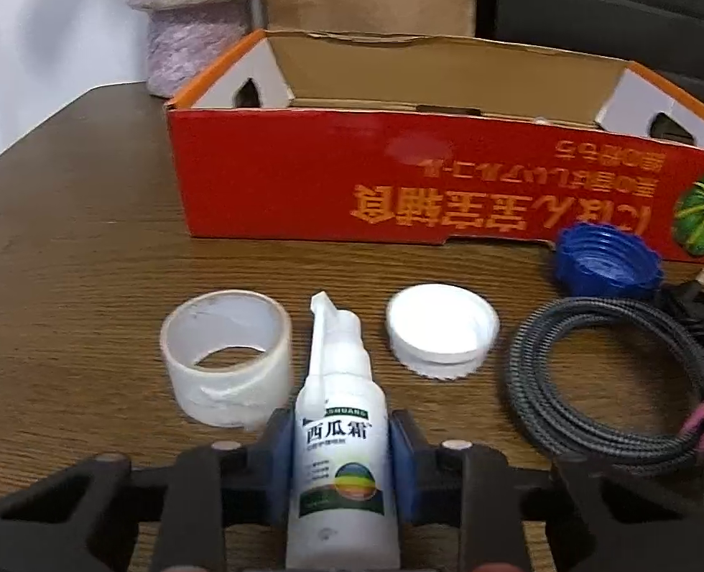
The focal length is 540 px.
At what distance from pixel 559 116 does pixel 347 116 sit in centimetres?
30.0

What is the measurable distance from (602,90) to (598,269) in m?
0.280

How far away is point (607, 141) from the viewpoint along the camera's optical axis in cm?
22.7

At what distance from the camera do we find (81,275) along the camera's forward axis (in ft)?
0.812

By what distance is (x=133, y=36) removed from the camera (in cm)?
54.9

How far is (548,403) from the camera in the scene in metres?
0.180

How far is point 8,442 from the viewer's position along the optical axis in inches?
6.40

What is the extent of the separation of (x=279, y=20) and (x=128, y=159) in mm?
239

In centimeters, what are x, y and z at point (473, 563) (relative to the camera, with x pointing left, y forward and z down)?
(-1.6, 6.3, 3.7)

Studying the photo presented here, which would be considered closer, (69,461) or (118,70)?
(69,461)

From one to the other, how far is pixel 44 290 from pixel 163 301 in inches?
2.71

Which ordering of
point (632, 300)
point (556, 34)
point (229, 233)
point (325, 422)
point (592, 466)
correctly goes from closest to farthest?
point (592, 466), point (325, 422), point (632, 300), point (229, 233), point (556, 34)

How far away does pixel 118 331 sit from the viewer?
8.46 inches

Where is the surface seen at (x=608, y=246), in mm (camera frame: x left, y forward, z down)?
(-127, 244, -20)

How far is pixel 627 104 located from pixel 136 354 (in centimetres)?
42.2

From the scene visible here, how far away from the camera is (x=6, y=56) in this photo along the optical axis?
1.819 feet

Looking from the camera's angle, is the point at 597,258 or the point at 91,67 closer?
the point at 597,258

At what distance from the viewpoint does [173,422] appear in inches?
6.98

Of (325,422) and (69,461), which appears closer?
(325,422)

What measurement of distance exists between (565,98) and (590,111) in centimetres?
2.8

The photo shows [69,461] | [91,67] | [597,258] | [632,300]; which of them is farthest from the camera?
[91,67]

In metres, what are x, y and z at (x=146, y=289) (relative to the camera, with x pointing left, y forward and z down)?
(0.096, 0.240, 0.001)

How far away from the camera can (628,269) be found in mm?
234
